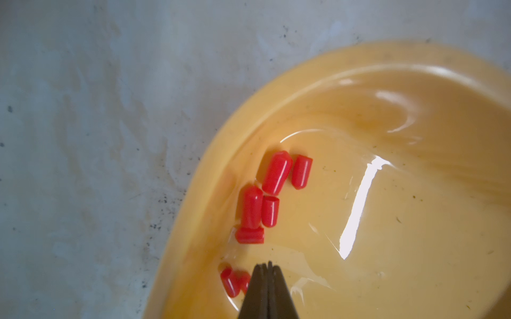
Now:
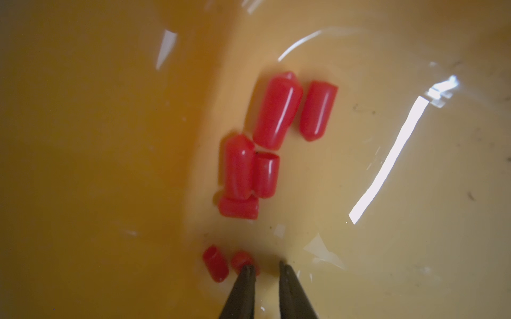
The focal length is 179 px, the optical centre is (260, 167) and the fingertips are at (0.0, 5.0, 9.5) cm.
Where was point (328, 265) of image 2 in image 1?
[315, 284]
